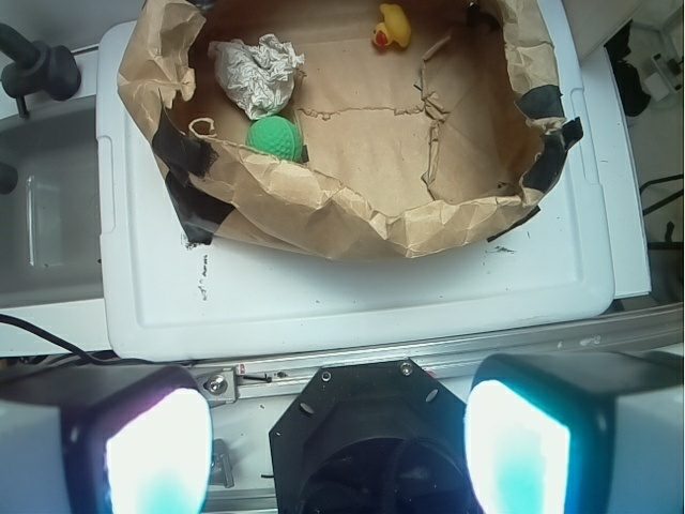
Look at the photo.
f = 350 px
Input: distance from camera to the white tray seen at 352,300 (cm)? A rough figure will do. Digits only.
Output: 29
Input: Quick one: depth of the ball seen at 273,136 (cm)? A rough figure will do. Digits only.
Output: 25
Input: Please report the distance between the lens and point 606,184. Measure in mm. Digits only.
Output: 290
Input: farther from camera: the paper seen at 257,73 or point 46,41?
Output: point 46,41
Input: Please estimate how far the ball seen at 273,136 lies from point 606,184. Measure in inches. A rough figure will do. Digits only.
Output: 11
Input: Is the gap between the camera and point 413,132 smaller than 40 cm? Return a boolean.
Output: true
